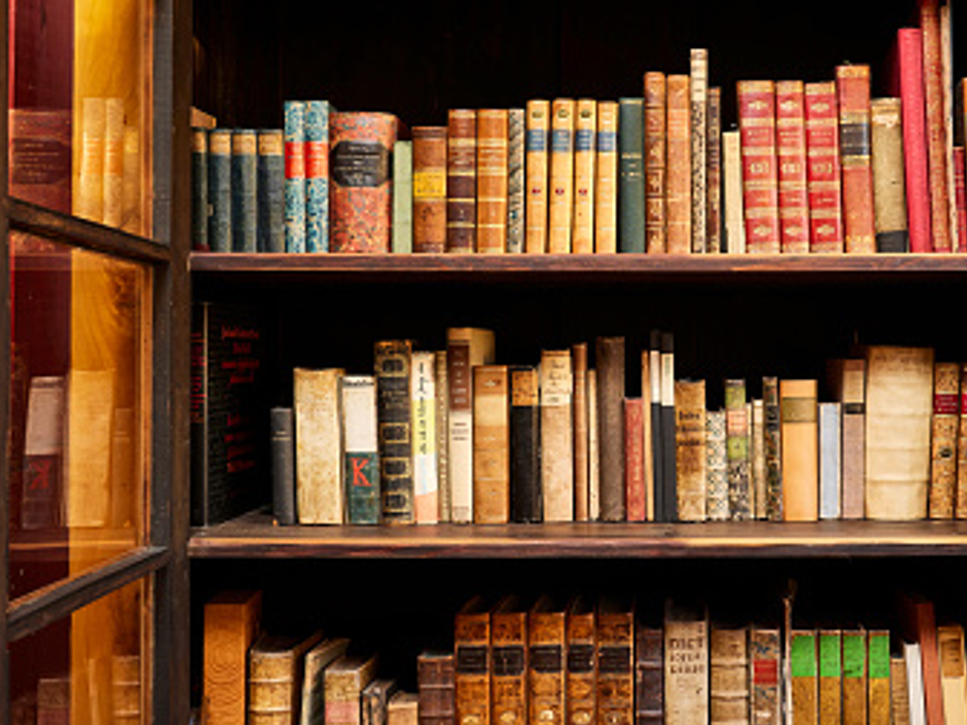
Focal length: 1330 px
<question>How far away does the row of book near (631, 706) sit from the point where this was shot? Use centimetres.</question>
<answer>Its depth is about 158.9 cm.</answer>
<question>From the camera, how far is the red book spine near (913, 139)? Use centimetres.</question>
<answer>Looks like 156.9 cm.</answer>
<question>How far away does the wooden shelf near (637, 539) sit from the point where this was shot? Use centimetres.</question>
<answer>It's 151.9 cm away.</answer>
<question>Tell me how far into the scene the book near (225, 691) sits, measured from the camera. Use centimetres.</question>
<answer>It's about 157.2 cm away.</answer>
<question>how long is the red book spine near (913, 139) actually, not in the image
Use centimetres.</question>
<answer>around 26.1 cm</answer>
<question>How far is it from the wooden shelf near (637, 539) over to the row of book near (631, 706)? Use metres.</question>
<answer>I'd say 0.220 m.</answer>
